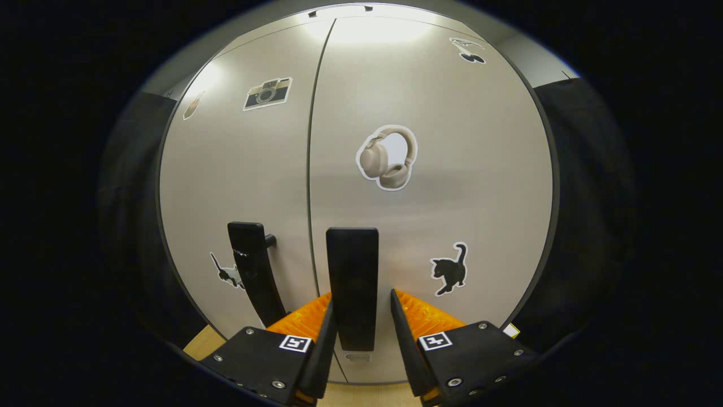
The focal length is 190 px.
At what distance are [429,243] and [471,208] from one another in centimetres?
5.1

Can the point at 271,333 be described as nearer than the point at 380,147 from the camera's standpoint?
Yes

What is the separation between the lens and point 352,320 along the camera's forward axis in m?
0.118

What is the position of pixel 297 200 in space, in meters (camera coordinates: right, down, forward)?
(-0.053, -0.007, 0.141)

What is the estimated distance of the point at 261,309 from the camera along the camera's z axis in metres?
0.111

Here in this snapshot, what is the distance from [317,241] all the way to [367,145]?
0.098 m

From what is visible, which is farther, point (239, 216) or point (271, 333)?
point (239, 216)

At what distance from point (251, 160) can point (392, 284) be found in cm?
17.7

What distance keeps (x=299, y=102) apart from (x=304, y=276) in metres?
0.180

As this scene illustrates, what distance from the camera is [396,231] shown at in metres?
0.142

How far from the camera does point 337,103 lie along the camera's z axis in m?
0.129

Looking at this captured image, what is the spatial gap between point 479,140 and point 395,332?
240mm

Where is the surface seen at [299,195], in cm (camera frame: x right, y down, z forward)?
(-5.1, -1.1, 14.0)

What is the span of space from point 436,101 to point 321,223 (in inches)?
6.23

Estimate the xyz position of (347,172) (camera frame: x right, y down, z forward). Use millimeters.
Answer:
(-12, -32, 137)

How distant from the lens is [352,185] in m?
0.139

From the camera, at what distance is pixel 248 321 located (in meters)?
0.160

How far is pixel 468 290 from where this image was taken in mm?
147

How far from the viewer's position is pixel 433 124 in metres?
0.128

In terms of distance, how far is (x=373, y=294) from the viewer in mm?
115
